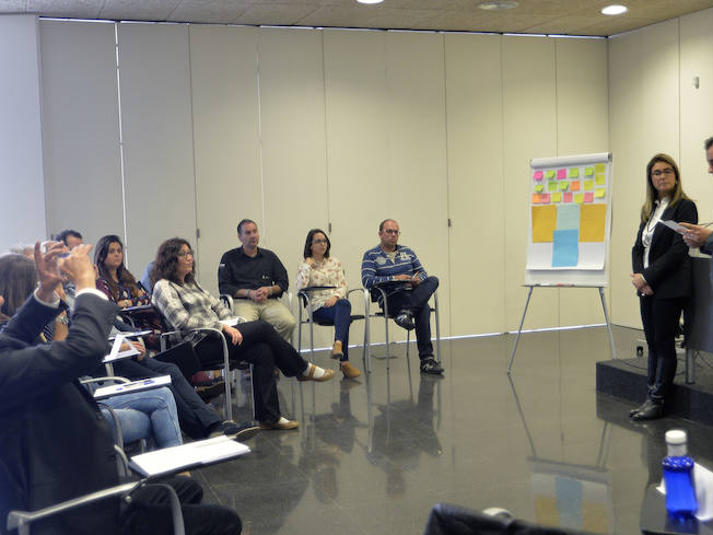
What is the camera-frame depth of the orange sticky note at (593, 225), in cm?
711.7
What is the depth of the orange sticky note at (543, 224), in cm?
748.4
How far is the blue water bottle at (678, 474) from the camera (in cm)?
214.1
